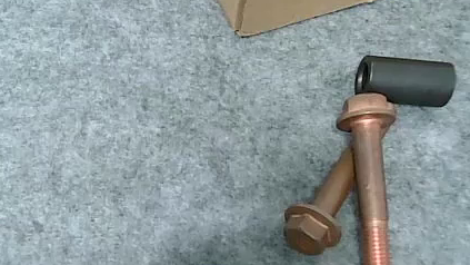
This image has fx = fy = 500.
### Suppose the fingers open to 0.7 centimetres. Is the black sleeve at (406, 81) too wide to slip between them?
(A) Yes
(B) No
(A)

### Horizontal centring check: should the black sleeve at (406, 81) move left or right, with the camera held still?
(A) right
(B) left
(B)

